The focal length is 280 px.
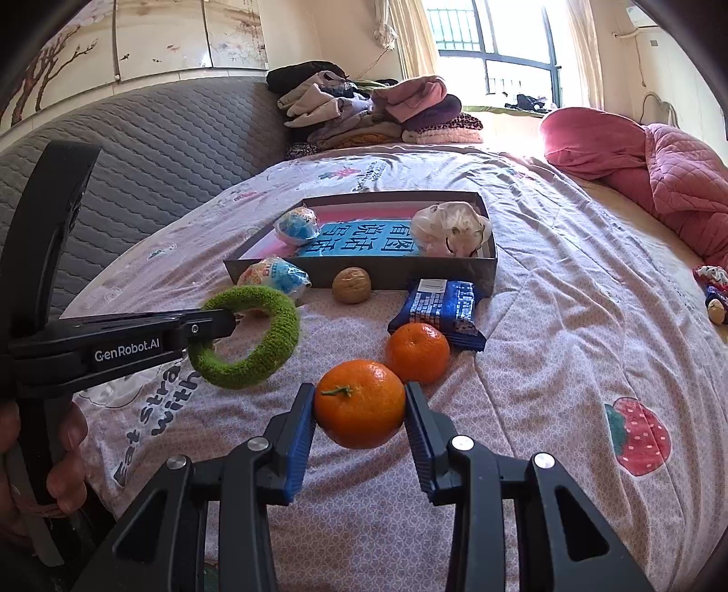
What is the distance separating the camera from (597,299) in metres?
0.193

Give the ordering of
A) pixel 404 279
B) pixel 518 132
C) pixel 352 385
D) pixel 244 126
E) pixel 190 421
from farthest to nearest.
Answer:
1. pixel 518 132
2. pixel 244 126
3. pixel 404 279
4. pixel 190 421
5. pixel 352 385

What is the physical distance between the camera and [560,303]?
0.656 ft

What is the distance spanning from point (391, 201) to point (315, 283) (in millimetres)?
227

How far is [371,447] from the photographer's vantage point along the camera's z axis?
0.341 feet

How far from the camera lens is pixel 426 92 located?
0.904 m

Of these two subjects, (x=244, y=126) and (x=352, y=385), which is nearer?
(x=352, y=385)

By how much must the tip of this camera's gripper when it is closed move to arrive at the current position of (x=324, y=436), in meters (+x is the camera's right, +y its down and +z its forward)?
(-0.023, 0.034, 0.027)

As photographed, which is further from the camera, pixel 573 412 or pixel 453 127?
pixel 453 127

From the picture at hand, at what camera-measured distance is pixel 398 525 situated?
108 mm

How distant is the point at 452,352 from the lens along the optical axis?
0.611ft

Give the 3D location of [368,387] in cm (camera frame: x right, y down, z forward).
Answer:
(0.3, 2.6, 10.4)

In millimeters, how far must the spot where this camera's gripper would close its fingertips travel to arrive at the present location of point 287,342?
49

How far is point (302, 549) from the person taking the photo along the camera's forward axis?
0.101 m

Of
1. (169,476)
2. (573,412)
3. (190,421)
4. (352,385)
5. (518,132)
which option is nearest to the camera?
(169,476)

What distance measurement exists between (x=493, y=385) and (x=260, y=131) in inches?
56.16

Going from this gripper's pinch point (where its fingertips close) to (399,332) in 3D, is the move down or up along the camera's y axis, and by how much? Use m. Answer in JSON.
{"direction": "up", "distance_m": 0.028}

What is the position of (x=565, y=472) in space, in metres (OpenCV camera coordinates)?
(0.059, 0.045, 0.055)

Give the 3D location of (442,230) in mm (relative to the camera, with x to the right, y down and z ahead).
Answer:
(77, -84, 248)

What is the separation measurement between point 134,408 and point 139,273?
1.166 ft

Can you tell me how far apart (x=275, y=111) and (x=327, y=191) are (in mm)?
1073

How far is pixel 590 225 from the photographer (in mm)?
313

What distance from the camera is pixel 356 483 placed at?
0.130m

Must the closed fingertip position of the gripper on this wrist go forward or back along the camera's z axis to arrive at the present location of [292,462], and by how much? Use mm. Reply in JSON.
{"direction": "back", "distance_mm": 56}

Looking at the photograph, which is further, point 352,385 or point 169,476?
point 352,385

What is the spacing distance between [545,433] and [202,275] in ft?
1.407

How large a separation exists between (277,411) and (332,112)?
1.366 metres
